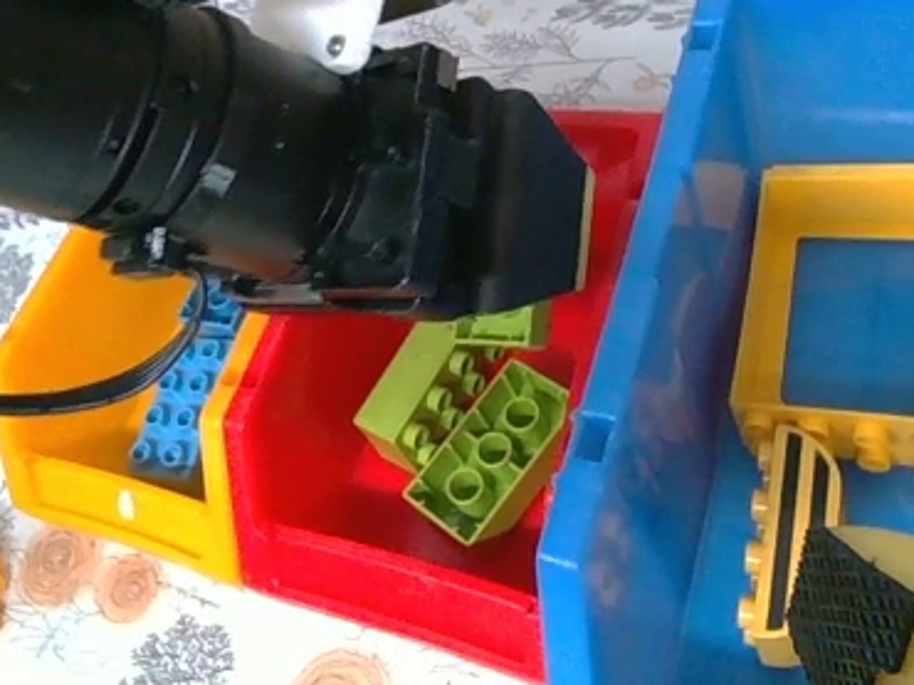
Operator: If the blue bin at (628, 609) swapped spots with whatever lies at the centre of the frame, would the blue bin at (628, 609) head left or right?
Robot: Left.
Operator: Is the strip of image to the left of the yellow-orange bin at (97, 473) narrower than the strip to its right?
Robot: Yes.
